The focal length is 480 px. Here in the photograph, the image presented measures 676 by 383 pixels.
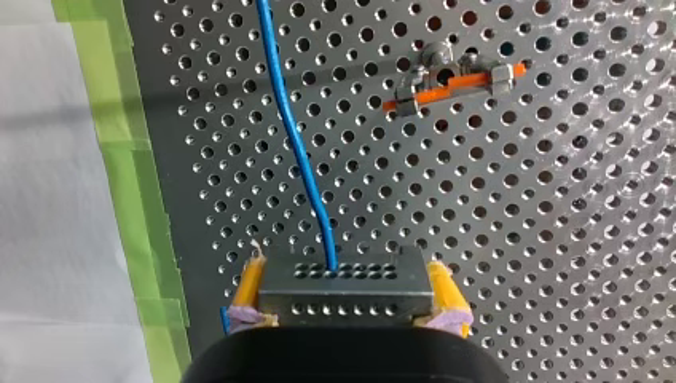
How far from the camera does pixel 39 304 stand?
1.382 ft

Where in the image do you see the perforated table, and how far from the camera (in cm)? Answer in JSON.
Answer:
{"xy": [558, 240], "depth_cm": 31.6}

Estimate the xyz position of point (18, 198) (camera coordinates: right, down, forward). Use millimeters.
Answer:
(-258, -5, 386)

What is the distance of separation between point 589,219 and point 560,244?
0.02 meters

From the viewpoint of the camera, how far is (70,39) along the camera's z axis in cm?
32.5

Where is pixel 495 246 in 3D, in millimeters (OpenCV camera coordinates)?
(105, 28, 325)

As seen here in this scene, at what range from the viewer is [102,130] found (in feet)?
1.13

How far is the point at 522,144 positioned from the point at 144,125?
0.25 m

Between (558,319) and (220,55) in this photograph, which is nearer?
(220,55)

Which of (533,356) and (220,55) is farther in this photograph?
(533,356)

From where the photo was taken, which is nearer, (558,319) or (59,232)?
(558,319)

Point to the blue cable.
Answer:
(298,146)

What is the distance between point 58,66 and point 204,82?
108 millimetres

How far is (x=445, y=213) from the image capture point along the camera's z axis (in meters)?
0.33

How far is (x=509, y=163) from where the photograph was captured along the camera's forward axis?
0.30 metres

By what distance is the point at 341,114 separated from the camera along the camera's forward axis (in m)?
0.31

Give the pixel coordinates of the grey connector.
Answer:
(343, 297)

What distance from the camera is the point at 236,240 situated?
0.35 metres

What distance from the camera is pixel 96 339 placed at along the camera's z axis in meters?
0.41

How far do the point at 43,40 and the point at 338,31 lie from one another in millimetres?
205
